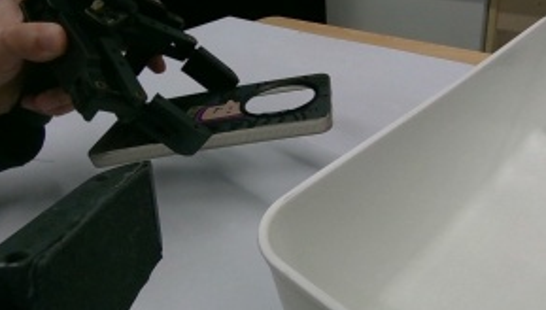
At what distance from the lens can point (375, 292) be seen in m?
0.199

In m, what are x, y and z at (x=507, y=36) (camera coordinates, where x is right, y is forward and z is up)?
(0.842, 1.375, 0.425)

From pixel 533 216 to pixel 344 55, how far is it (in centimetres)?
33.4

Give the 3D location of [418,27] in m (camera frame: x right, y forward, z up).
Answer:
(0.593, 1.601, 0.519)

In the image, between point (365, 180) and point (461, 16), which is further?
point (461, 16)

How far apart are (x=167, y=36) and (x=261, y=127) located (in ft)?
0.361

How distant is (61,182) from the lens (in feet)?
1.172

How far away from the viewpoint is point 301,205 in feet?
0.469

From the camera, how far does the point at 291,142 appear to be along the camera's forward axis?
0.353 meters

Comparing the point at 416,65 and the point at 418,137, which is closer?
the point at 418,137

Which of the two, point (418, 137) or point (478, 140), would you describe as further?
point (478, 140)

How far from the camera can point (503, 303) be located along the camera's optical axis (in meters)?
0.188

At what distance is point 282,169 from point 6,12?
0.653 ft

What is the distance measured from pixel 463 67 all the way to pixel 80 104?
0.383 meters

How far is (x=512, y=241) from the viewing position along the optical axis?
0.717ft

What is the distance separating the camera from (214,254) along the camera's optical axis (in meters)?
0.258

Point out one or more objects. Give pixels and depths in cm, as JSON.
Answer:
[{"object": "case", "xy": [299, 114], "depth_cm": 25.8}]

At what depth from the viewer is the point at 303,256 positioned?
153mm
